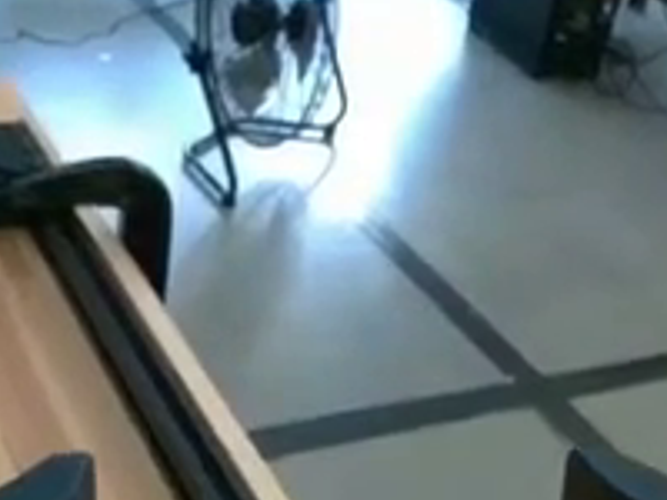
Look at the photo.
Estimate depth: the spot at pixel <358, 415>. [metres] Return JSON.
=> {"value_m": 1.84}
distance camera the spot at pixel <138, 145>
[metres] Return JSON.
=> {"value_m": 2.52}
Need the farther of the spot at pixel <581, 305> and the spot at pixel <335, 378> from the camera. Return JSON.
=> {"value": "spot at pixel <581, 305>"}
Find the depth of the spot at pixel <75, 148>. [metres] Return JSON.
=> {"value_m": 2.45}
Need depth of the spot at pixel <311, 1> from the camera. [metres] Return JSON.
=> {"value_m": 2.53}
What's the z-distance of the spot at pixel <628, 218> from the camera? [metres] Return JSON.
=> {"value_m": 2.68}
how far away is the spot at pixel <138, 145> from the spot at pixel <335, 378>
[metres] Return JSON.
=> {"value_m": 0.89}
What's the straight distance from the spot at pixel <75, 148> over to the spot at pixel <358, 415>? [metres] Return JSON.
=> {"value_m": 1.01}
